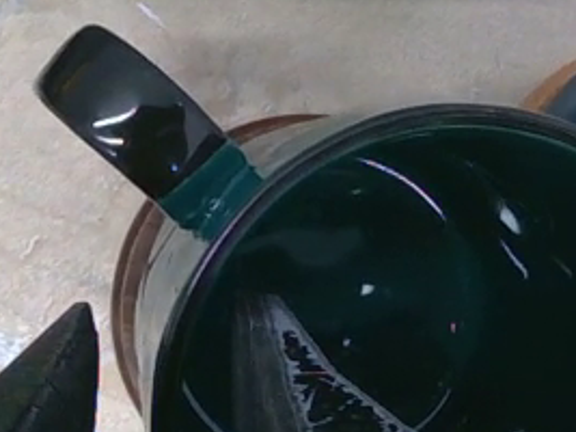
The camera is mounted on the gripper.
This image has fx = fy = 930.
range to the spot at (85, 83) = 13.7 centimeters.
lens-to-spot at (572, 44) distance = 23.6 centimeters.
distance the spot at (52, 284) to the spot at (85, 83) = 8.3 centimeters.
the spot at (272, 271) depth value = 21.3 centimeters.
